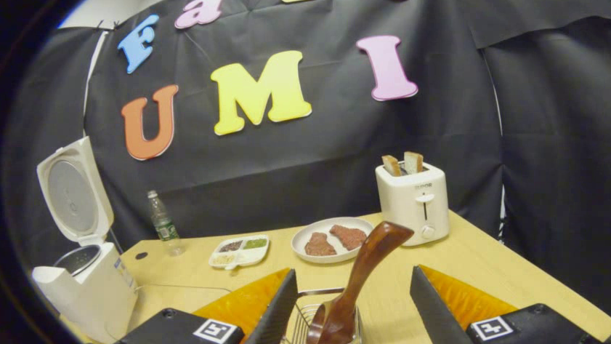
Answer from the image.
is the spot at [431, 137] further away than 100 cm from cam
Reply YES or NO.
NO.
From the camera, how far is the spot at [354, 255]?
43.6 cm.
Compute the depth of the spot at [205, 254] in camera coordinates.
60.1 cm.
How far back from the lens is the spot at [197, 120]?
80.4 cm.
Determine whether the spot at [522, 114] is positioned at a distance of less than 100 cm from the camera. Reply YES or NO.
YES.
